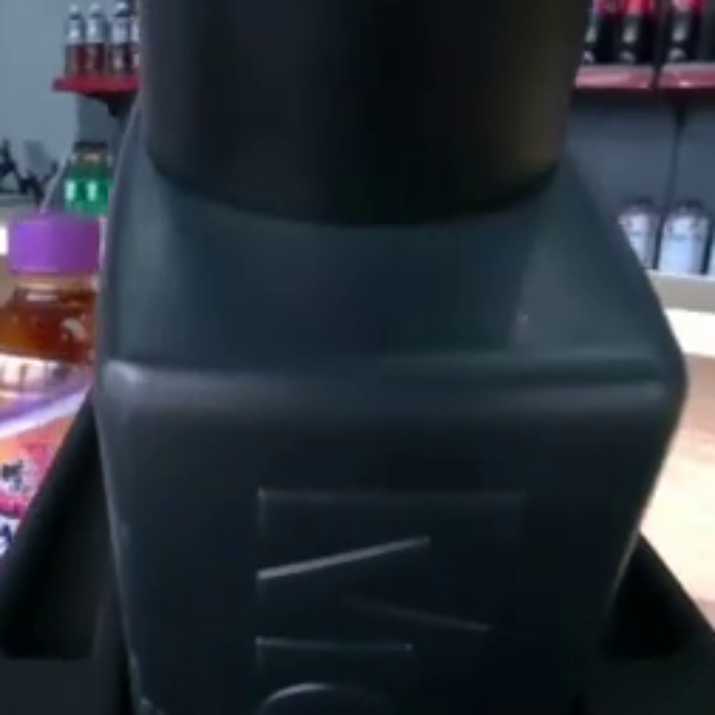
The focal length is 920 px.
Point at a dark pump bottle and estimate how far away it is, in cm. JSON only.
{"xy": [367, 441], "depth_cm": 5.3}
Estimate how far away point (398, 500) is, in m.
0.056
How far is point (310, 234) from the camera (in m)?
0.061
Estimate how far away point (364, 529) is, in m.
0.057
